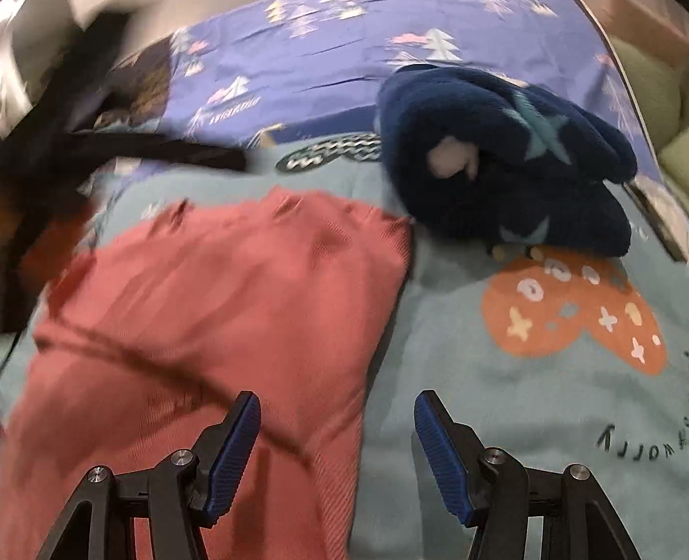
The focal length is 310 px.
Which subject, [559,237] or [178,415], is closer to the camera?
[178,415]

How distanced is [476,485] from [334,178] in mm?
276

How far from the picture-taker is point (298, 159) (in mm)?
338

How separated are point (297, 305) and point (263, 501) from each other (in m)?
0.109

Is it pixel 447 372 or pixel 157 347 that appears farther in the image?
pixel 157 347

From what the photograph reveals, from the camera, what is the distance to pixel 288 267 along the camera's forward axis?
20.4 centimetres

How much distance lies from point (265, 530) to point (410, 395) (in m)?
0.090

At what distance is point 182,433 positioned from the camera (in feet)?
0.419

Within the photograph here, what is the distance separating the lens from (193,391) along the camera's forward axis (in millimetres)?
146

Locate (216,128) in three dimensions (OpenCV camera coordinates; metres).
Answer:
(-0.321, -0.400, 0.680)

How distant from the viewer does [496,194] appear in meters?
0.177

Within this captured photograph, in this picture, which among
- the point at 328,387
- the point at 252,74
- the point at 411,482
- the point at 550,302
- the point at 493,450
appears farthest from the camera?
the point at 252,74

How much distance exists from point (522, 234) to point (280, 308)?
0.163 metres

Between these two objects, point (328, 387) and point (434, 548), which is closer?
point (434, 548)

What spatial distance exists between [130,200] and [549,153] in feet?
2.130

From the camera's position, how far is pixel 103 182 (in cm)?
77.9

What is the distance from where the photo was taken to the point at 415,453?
115mm

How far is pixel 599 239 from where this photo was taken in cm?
16.7

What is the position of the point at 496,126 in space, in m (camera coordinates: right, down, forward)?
(0.090, -0.095, 0.154)

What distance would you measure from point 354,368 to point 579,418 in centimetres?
11.8

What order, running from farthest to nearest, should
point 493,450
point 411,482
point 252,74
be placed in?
1. point 252,74
2. point 411,482
3. point 493,450

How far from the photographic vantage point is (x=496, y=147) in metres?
0.164

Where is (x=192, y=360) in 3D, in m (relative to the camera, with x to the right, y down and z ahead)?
(-0.088, 0.045, 0.160)
